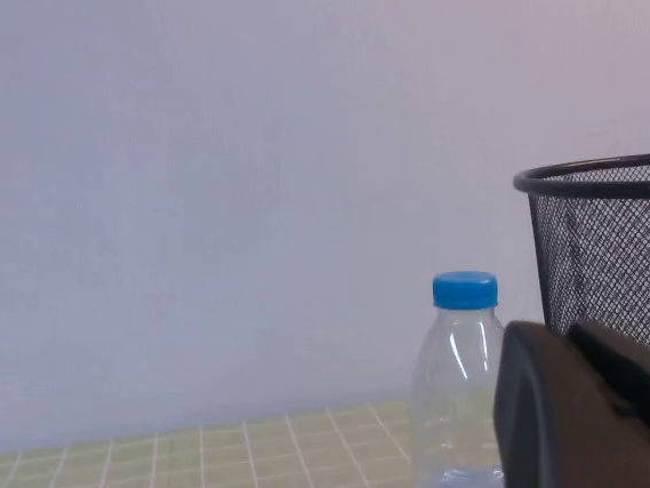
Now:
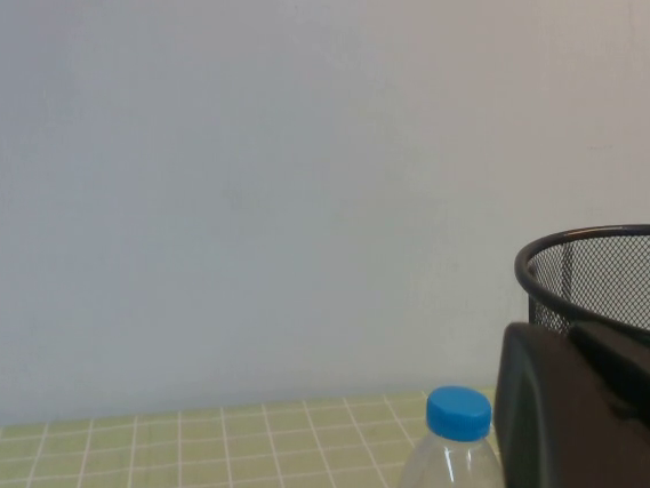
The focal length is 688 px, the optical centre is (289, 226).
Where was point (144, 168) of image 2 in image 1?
[154, 176]
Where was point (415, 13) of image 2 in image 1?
[403, 12]
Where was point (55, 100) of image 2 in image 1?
[67, 114]
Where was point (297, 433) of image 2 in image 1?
[322, 434]
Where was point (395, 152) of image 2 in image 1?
[397, 147]
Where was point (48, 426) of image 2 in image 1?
[68, 448]
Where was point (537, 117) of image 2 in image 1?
[533, 105]
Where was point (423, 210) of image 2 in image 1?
[430, 204]
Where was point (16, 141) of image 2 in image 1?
[31, 155]
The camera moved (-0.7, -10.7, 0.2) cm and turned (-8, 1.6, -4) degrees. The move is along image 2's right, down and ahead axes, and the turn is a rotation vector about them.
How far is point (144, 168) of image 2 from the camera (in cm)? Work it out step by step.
Same point in image 1: (154, 176)
Lens distortion: small
Without the rotation = (154, 176) rotated by (8, -1.6, 4) degrees = (138, 67)
Parallax in y = 67 − 168 = -101 px
Pixels from centre = 67 − 226 = -159 px
Depth = (focal length × move down − pixels from centre × move ahead) ÷ parallax = (688 × (-10.7) − (-159) × 0.2) ÷ (-101) = (-7361.6 − (-31.8)) ÷ (-101) = -7329.8 ÷ (-101) = 72.6 cm
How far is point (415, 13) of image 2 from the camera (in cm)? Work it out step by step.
Same point in image 1: (403, 12)
Lens distortion: small
Without the rotation = (403, 12) rotated by (8, -1.6, 4) degrees = (408, -89)
Parallax in y = -89 − 13 = -102 px
Pixels from centre = -89 − 226 = -315 px
Depth = (focal length × move down − pixels from centre × move ahead) ÷ parallax = (688 × (-10.7) − (-315) × 0.2) ÷ (-102) = (-7361.6 − (-63)) ÷ (-102) = -7298.6 ÷ (-102) = 71.6 cm
